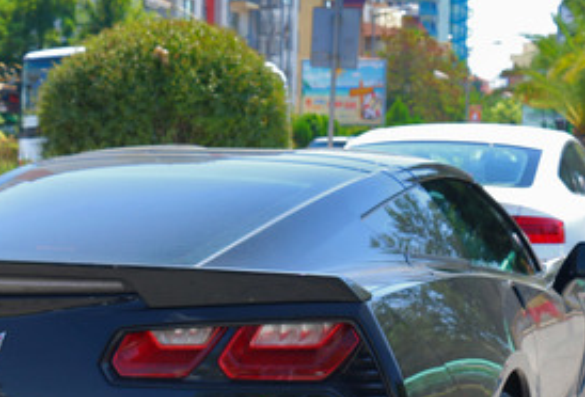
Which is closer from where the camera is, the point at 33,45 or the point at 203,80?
the point at 203,80

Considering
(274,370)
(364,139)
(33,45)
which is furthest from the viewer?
(33,45)

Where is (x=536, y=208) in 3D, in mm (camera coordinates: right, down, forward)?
(1505, 60, 8291)

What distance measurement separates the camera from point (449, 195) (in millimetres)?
4424

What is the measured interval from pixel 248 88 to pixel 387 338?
35.1 ft

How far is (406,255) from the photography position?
364 cm

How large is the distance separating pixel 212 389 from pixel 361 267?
2.31 feet

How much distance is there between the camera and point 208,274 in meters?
2.88

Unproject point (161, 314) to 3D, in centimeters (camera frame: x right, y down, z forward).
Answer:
(-28, 25, 283)

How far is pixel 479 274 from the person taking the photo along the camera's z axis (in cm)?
387

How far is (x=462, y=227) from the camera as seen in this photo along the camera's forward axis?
4299 mm

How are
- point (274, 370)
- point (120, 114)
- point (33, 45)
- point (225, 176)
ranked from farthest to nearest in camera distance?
point (33, 45) > point (120, 114) > point (225, 176) > point (274, 370)

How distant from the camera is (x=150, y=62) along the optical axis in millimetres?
13190

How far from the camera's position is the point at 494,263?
4.40m

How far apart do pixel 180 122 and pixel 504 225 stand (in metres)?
8.69

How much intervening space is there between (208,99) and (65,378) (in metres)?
10.4

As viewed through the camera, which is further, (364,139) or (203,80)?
(203,80)

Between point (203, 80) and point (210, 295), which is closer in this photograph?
point (210, 295)

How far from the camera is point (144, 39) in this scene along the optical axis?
1333 cm

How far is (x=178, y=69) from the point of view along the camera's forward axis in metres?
13.2

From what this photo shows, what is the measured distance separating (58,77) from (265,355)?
11.1 m

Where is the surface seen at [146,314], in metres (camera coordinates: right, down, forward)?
(-0.31, 0.25, 2.84)

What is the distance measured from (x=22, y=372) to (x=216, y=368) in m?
0.42
